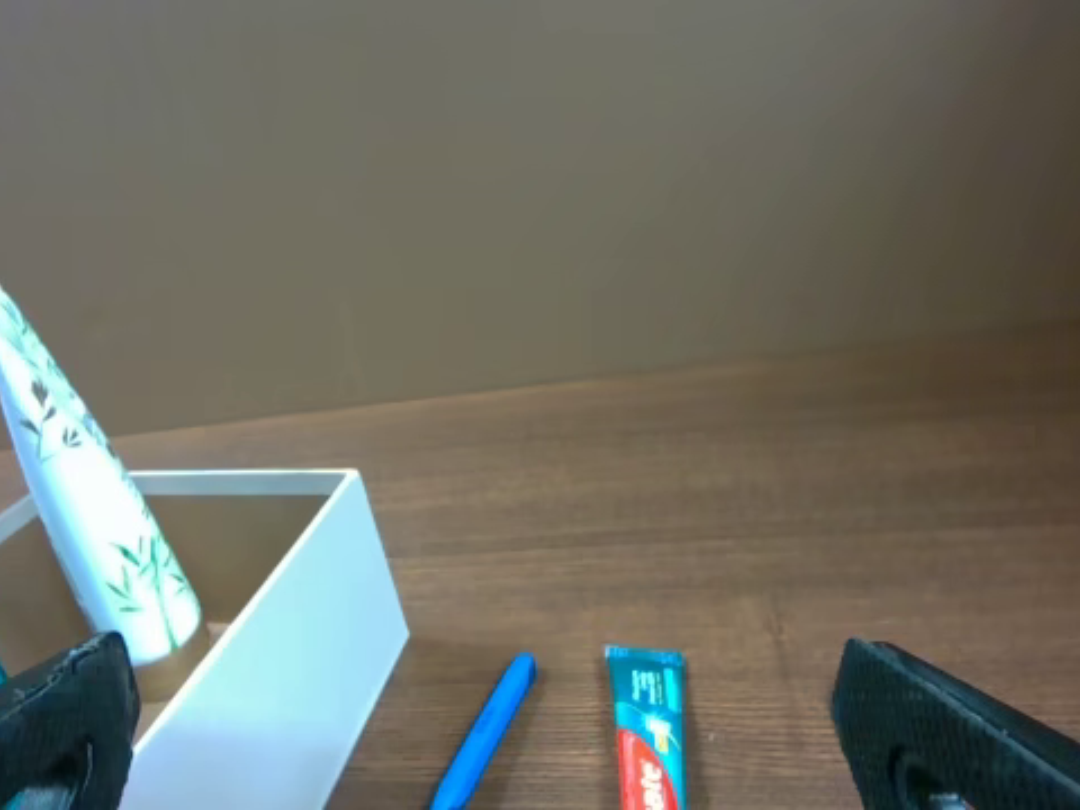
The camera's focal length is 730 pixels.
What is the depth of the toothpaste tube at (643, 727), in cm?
29.2
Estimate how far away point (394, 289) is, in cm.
60.4
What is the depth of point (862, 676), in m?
0.09
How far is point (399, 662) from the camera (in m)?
0.36
